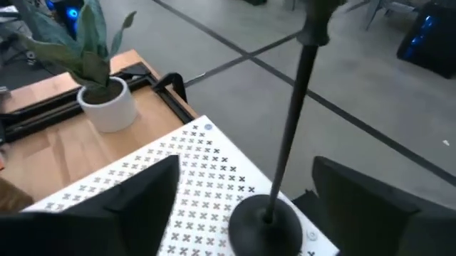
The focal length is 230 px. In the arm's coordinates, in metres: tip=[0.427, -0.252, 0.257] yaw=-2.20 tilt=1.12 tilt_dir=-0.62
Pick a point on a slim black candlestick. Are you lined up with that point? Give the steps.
Slim black candlestick: at (265, 230)
Spot straight below the gripper: (243, 247)
Gap right in the image ≈ 0.020 m
Gap up in the image ≈ 0.011 m
Image right, in the arm's axes = (cos(yaw), sin(yaw)) = (cos(-2.20), sin(-2.20)) = (-0.589, -0.808)
Image up, in the arm's axes = (-sin(yaw), cos(yaw)) = (0.808, -0.589)
Move = gap right * image right + gap up * image up = 0.020 * (-0.589, -0.808) + 0.011 * (0.808, -0.589) = (-0.003, -0.023) m
New position = tip + move = (0.427, -0.252) + (-0.003, -0.023) = (0.424, -0.275) m
Length of the move = sqrt((-0.003)^2 + (-0.023)^2) = 0.023 m
Lined up (within 0.02 m)? 0.023 >= 0.02, so no
